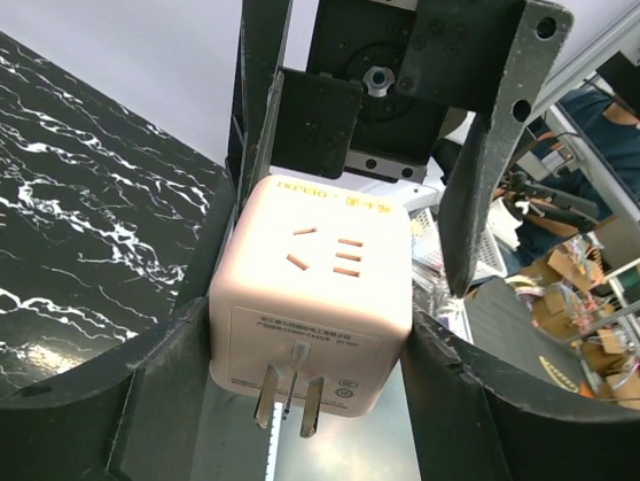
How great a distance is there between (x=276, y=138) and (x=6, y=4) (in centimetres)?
68.7

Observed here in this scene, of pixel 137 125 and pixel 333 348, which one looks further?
pixel 137 125

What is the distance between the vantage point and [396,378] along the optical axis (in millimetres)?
741

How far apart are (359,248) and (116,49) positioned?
723 mm

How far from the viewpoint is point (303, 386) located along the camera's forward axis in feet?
0.451

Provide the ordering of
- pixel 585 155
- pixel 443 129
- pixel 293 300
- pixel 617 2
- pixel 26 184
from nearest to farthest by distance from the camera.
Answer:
pixel 293 300 → pixel 443 129 → pixel 26 184 → pixel 617 2 → pixel 585 155

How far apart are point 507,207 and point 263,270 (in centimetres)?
148.6

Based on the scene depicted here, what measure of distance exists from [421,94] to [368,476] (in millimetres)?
534

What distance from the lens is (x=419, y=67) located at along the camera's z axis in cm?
20.2

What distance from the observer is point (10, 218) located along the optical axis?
486mm

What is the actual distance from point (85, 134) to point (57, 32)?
0.193 m

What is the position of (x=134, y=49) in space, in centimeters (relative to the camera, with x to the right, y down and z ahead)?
(-29.1, -29.9, 70.1)

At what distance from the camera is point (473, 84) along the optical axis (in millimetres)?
203

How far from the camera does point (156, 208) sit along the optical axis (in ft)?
2.071

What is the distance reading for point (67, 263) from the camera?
0.498 m

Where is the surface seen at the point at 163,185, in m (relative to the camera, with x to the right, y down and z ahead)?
(-0.235, -0.082, 0.668)

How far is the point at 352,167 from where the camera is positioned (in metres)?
0.241

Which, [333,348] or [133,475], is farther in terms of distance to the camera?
[333,348]

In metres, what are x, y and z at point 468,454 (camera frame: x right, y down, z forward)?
(0.028, 0.041, 0.084)

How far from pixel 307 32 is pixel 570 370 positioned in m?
3.390

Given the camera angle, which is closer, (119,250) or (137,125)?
(119,250)

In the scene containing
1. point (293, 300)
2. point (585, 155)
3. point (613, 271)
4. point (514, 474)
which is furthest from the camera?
point (613, 271)

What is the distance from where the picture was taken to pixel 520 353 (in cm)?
288.5
